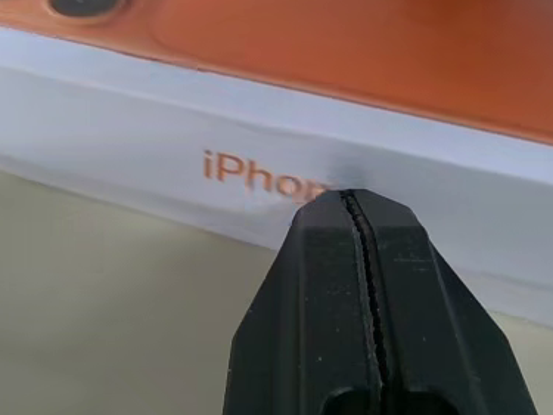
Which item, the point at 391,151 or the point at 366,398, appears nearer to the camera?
the point at 366,398

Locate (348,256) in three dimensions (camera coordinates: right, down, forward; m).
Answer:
(0.009, 0.006, 0.073)

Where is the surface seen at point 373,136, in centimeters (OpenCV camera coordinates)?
(1.5, -1.1, 9.2)

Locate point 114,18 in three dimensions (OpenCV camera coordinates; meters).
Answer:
(-0.030, -0.036, 0.107)

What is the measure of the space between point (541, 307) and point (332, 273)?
69mm

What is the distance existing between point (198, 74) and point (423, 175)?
4.1 cm

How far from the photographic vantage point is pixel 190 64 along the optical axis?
99 mm

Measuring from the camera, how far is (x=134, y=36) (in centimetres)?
10.4

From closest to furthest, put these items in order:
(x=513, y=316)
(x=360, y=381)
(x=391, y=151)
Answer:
(x=360, y=381) < (x=391, y=151) < (x=513, y=316)

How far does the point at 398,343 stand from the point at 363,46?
0.202ft

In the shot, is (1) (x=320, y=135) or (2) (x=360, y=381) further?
(1) (x=320, y=135)

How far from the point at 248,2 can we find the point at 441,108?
0.144 ft

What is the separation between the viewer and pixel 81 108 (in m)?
0.102

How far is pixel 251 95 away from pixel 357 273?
3.9 centimetres

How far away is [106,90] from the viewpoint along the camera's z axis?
0.316ft

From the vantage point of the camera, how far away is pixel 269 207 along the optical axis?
11.0cm

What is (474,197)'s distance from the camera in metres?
0.094

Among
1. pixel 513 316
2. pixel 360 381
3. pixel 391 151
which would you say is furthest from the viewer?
pixel 513 316

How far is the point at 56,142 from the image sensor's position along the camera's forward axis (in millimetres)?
112

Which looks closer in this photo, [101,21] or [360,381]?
[360,381]

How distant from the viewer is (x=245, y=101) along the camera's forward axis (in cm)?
9.4

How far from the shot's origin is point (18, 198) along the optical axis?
0.430ft

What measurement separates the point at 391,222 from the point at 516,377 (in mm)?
27
